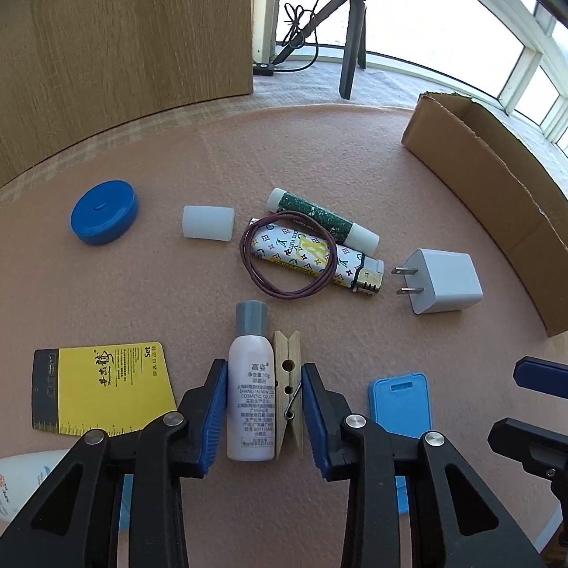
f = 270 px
Query: How far away from the viewer does the grey cap at (251, 318) sit, in millimeters? Format: JSON
Result: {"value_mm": 126}
Query: What is the distance between the green glue stick at (320, 216) and the wooden clothespin at (289, 393), measured point to point, in millimeters? Format: JSON
Result: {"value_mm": 102}
Query: Which of the patterned lighter at (311, 258) and the wooden clothespin at (289, 393) is at the front, depth-wise? Format: JSON
Result: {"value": "wooden clothespin"}
Query: Report the longest visible dimension of the white cap at (207, 223). (Unit: millimeters) Format: JSON
Result: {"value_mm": 32}
Query: From where the camera stands, is the blue lid at (105, 217) or the yellow card at (102, 389) closer? Format: JSON
Result: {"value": "yellow card"}
